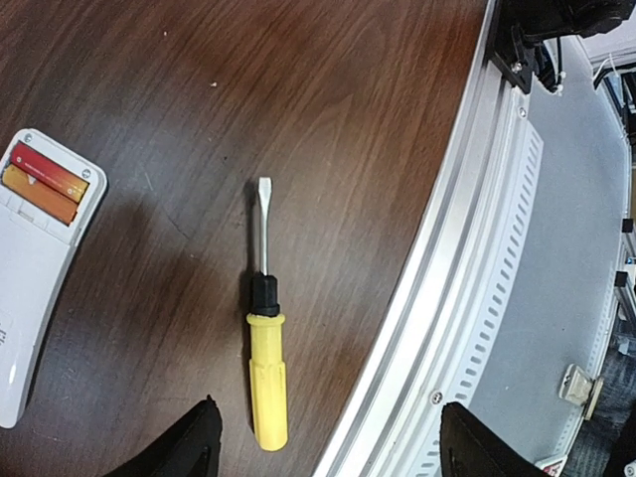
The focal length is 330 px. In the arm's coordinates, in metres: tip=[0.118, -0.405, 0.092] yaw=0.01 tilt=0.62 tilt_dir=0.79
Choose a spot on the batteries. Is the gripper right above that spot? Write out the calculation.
Batteries: pixel (45, 181)
Going straight down, the gripper lands at: (264, 356)
Offset right in the image ≈ -0.104 m
Offset up in the image ≈ 0.081 m
Image right, in the arm's axes = (cos(yaw), sin(yaw)) = (cos(0.01), sin(0.01)) = (1.000, 0.010)
Image up, in the arm's axes = (-sin(yaw), cos(yaw)) = (-0.010, 1.000)
Move = offset right × image right + offset up × image up = -0.104 × (1.000, 0.010) + 0.081 × (-0.010, 1.000) = (-0.105, 0.080) m
Goal = tip + move = (0.118, -0.405) + (-0.105, 0.080) = (0.013, -0.325) m
Length of the move = √((-0.105)² + 0.080²) = 0.132 m
Lined up (within 0.02 m)? 0.132 ≥ 0.02, so no
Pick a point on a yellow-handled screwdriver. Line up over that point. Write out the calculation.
Yellow-handled screwdriver: pixel (266, 369)
Going straight down, the gripper lands at: (264, 356)
Offset right in the image ≈ 0.001 m
Offset up in the image ≈ -0.007 m
Image right, in the arm's axes = (cos(yaw), sin(yaw)) = (cos(0.01), sin(0.01)) = (1.000, 0.010)
Image up, in the arm's axes = (-sin(yaw), cos(yaw)) = (-0.010, 1.000)
Move = offset right × image right + offset up × image up = 0.001 × (1.000, 0.010) + (-0.007) × (-0.010, 1.000) = (0.001, -0.007) m
Goal = tip + move = (0.118, -0.405) + (0.001, -0.007) = (0.119, -0.412) m
Length of the move = √(0.001² + (-0.007)²) = 0.007 m
Lined up to begin with (within 0.02 m)? 0.007 < 0.02, so yes
